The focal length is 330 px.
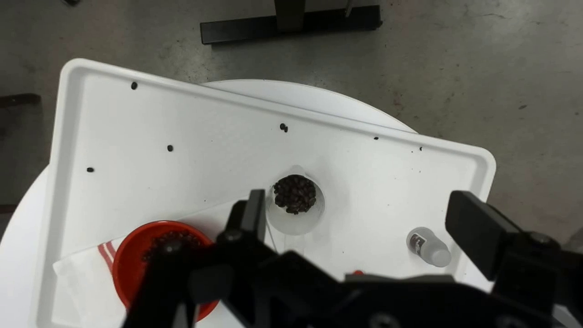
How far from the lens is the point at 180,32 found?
4.003ft

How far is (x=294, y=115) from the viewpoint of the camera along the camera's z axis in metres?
0.504

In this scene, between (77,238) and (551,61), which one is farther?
(551,61)

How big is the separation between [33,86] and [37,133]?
6.89 inches

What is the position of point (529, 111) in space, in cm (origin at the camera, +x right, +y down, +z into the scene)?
(87.2, -19.3, 122.7)

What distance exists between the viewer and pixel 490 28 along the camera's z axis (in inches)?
47.14

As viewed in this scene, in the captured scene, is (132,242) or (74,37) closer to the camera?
(132,242)

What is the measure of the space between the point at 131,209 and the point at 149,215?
3.0 centimetres

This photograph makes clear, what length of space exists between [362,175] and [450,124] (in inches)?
34.85

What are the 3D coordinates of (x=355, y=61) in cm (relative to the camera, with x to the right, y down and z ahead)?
(23.4, -37.5, 122.3)

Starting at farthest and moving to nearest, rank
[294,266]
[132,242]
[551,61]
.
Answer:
[551,61], [132,242], [294,266]

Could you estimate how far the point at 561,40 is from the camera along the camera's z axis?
3.920 ft

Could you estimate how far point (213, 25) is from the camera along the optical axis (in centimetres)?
117.1

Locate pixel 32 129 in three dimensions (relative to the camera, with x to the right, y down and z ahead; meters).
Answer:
(-0.986, -0.133, 1.273)

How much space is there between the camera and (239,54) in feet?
4.039

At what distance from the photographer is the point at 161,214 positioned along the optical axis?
0.530 metres

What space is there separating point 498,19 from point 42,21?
1.642 metres

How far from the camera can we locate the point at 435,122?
124.4 cm

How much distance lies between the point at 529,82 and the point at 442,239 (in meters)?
1.015

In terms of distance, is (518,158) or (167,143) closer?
(167,143)

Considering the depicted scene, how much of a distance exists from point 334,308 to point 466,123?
1.340 m

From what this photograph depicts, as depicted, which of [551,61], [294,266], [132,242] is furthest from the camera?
[551,61]

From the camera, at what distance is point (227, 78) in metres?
1.244
